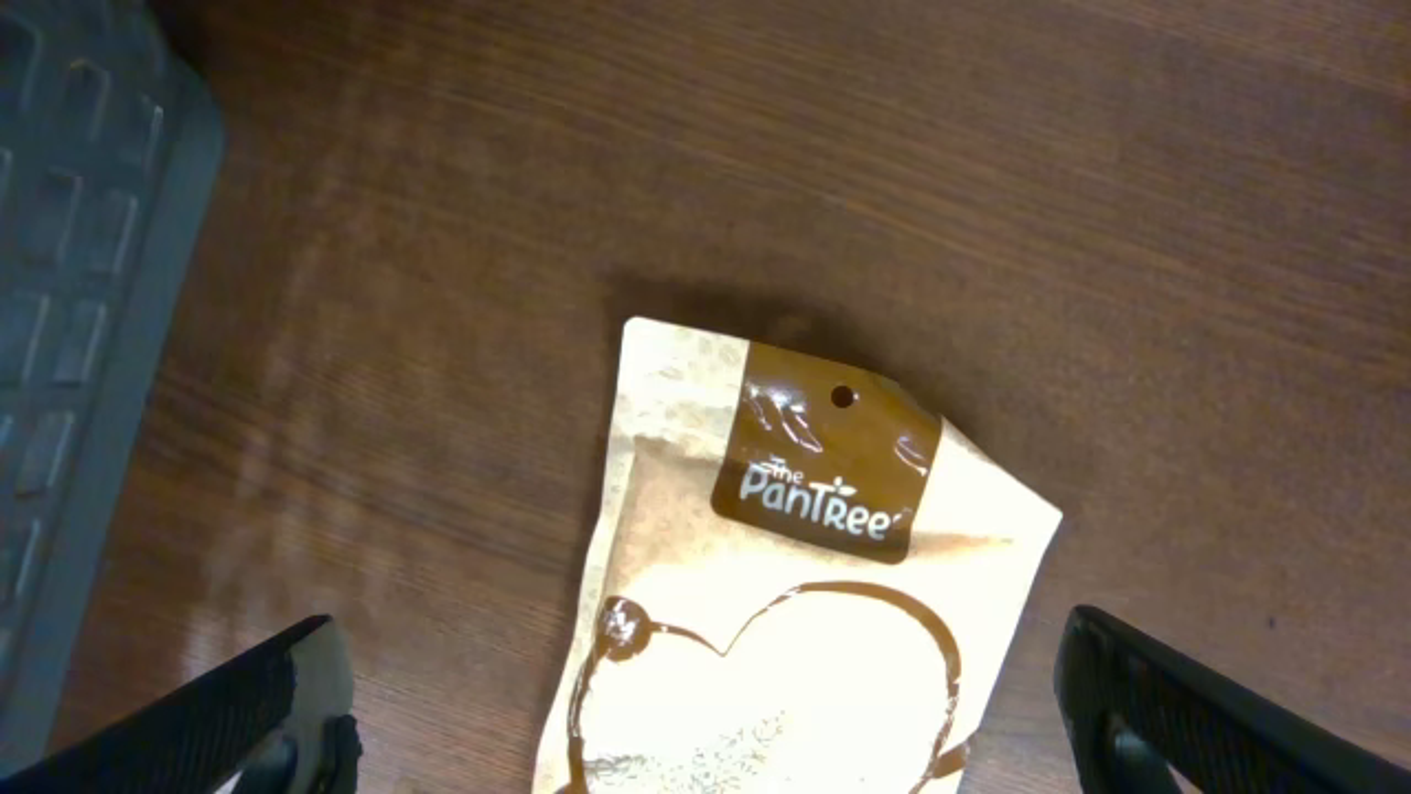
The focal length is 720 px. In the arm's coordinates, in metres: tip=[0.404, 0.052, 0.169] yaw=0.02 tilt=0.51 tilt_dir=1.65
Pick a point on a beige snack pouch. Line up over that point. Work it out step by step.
Beige snack pouch: pixel (821, 541)
Going straight down, the gripper lands at: (720, 517)
Offset right in the picture ≈ 0.035 m
Offset up in the picture ≈ -0.008 m
Picture right, in the arm's axes = (cos(yaw), sin(yaw)) = (cos(0.02), sin(0.02)) = (1.000, 0.020)
Picture up, in the arm's axes = (-sin(yaw), cos(yaw)) = (-0.020, 1.000)
Move = offset right × picture right + offset up × picture up = 0.035 × (1.000, 0.020) + (-0.008) × (-0.020, 1.000) = (0.035, -0.007) m
Target = tip + move = (0.404, 0.052) + (0.035, -0.007) = (0.439, 0.045) m
Length of the move = √(0.035² + (-0.007)²) = 0.036 m
Lined up already (within 0.02 m)? 0.036 ≥ 0.02, so no
